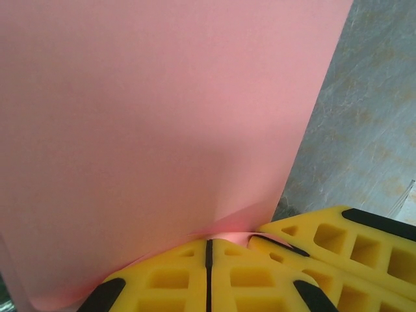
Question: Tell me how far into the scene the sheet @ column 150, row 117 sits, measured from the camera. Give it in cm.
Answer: Approximately 5.5 centimetres.

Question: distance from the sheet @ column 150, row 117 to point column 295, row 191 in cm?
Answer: Approximately 9.9 centimetres.

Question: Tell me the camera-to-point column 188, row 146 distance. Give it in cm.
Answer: Approximately 6.6 centimetres.

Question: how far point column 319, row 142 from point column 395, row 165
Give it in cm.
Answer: Approximately 24.9 centimetres.

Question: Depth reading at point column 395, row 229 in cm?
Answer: Approximately 9.6 centimetres.

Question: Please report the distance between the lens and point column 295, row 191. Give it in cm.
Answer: Approximately 13.0 centimetres.

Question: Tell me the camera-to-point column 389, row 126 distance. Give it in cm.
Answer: Approximately 20.9 centimetres.

